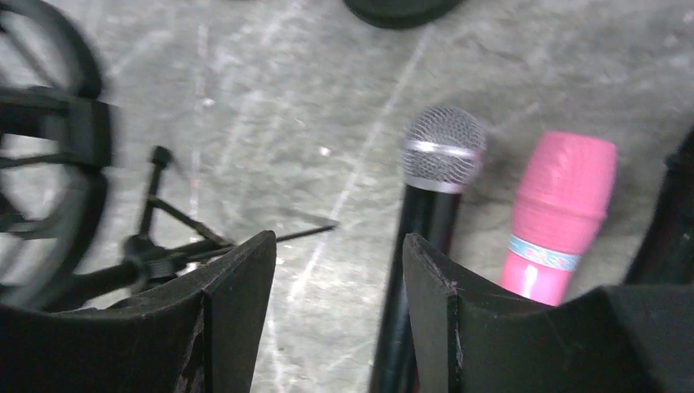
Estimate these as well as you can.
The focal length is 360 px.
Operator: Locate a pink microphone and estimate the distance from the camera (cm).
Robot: x=564, y=205, 17.9 centimetres
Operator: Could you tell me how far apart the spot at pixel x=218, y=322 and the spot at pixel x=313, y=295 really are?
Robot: 19.4 centimetres
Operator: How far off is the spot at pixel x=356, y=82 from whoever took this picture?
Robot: 25.2 centimetres
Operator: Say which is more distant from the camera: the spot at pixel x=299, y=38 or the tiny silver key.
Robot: no tiny silver key visible
